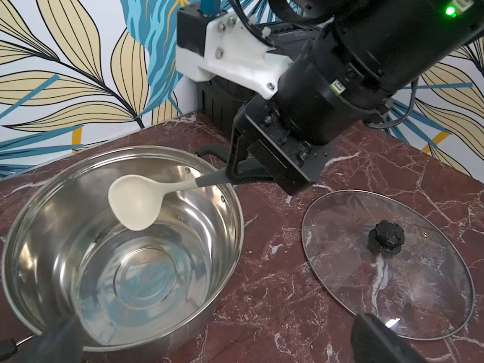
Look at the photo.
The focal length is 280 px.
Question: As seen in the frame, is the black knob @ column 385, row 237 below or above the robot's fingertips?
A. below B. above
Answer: B

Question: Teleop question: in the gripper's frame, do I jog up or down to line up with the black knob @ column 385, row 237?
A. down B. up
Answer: A

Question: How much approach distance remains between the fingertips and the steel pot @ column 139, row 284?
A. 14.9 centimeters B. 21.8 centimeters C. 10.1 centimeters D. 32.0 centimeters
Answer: B

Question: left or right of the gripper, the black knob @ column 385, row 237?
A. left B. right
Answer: B

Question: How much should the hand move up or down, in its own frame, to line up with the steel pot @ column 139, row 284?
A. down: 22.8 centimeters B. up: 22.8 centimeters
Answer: A

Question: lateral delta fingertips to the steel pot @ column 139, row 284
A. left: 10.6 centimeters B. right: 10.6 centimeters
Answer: A

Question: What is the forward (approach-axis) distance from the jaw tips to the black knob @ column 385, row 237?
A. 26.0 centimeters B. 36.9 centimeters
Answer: A

